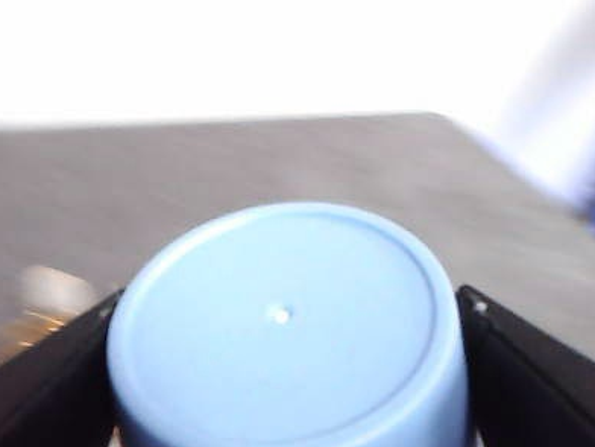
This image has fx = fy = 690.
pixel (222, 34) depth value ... 77.1 cm.
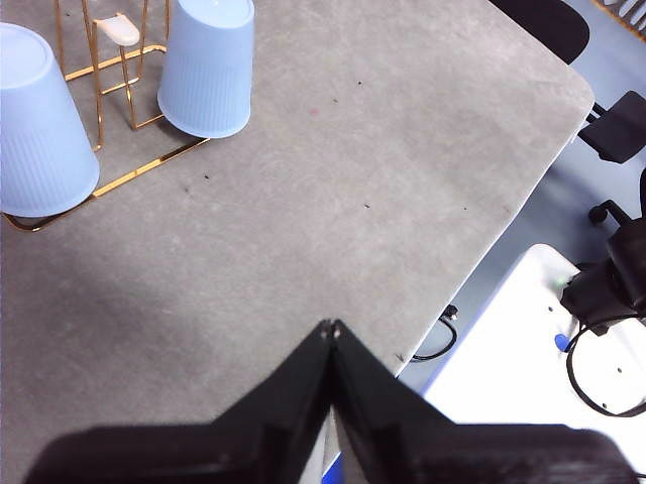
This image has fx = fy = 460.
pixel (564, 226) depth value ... 205.9 cm.
